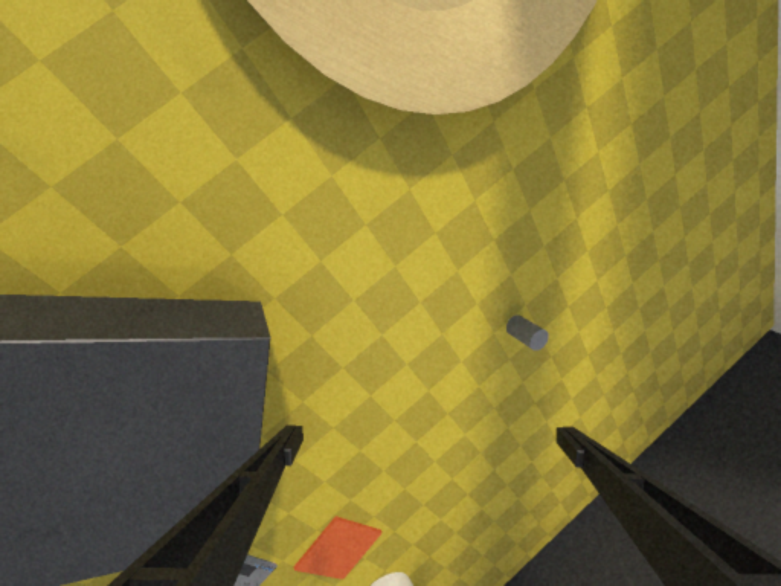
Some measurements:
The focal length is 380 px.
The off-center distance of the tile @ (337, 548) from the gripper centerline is six centimetres to the left.
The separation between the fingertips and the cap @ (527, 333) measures twenty centimetres.
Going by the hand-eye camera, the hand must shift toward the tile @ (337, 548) down.
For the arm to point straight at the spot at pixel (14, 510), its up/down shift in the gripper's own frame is six centimetres down.
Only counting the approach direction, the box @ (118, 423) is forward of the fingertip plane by five centimetres.
